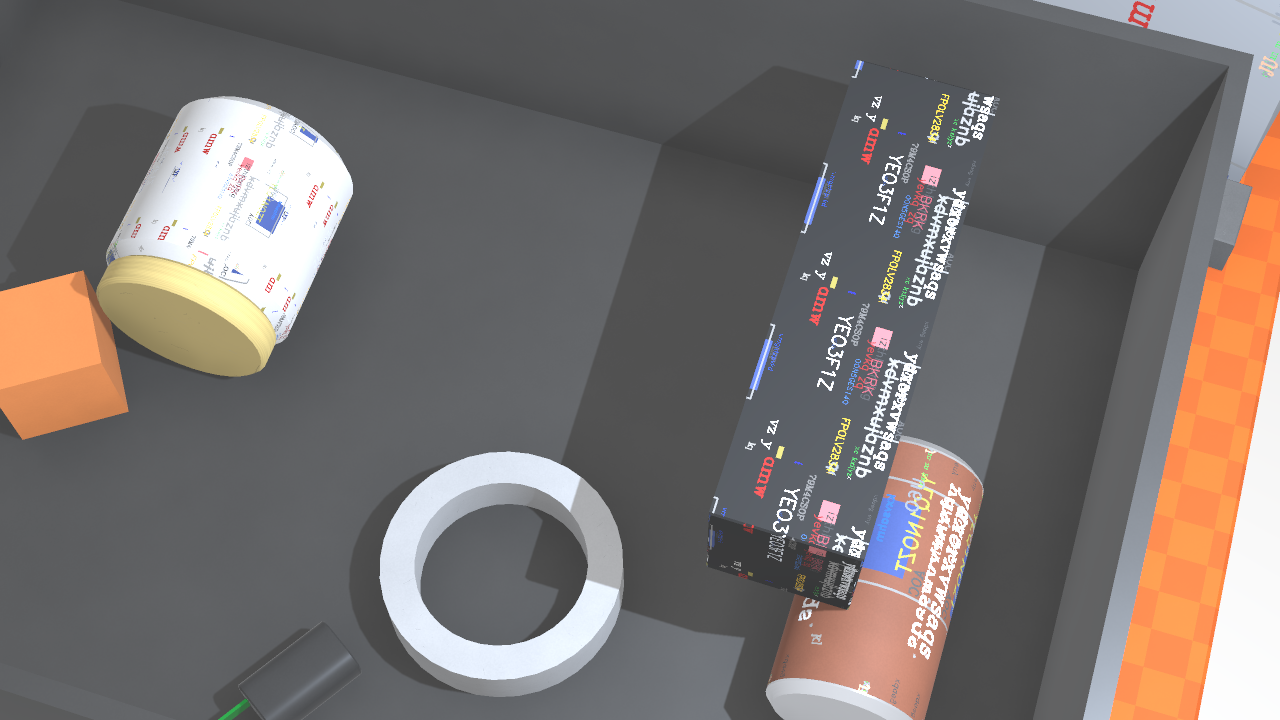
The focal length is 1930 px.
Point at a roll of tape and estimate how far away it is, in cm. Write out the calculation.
Pixel: (472, 494)
Endpoints: (502, 452), (502, 696)
Size in the image = 696 − 452 = 244 px
Actual size ≈ 10.9 cm
Distance = focal length × actual size / size in the image = 1930 × 10.9 / 244 = 86.2 cm
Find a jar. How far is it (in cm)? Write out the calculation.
Pixel: (225, 235)
Endpoints: (165, 357), (287, 113)
Size in the image = √((287 − 165)² + (357 − 113)²) = 273 px
Actual size ≈ 12.8 cm
Distance = focal length × actual size / size in the image = 1930 × 12.8 / 273 = 90.5 cm
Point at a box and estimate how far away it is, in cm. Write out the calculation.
Pixel: (849, 335)
Endpoints: (771, 586), (921, 77)
Size in the image = √((921 − 771)² + (586 − 77)²) = 531 px
Actual size ≈ 21.9 cm
Distance = focal length × actual size / size in the image = 1930 × 21.9 / 531 = 79.6 cm
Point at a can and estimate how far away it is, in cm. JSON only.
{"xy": [888, 602], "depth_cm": 78.8}
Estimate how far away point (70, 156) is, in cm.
97.0
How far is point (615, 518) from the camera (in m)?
0.877
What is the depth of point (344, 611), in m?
0.858
